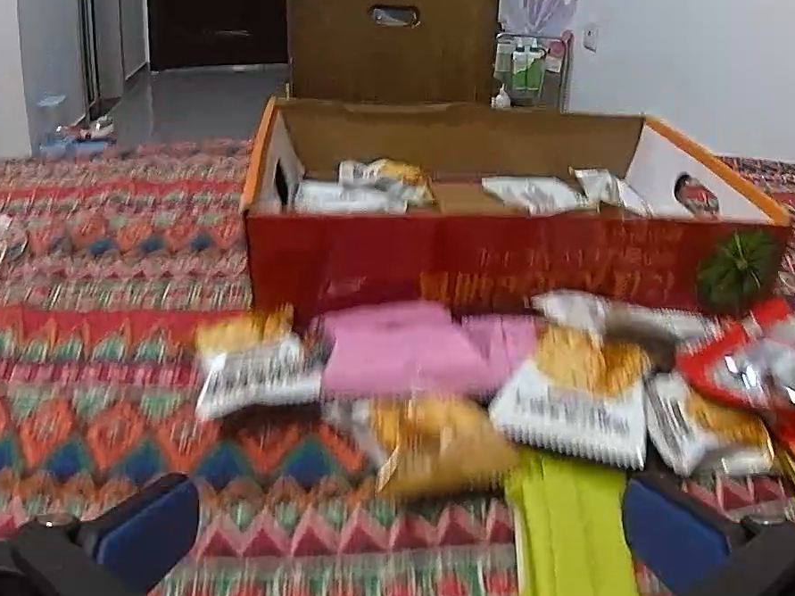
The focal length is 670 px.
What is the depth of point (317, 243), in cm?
32.6
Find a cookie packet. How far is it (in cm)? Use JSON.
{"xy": [574, 400], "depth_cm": 27.2}
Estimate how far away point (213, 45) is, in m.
4.323
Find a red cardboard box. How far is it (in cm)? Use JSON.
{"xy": [474, 255], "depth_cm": 34.3}
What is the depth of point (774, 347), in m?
0.288
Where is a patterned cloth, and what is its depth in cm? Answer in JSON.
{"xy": [4, 404], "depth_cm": 28.0}
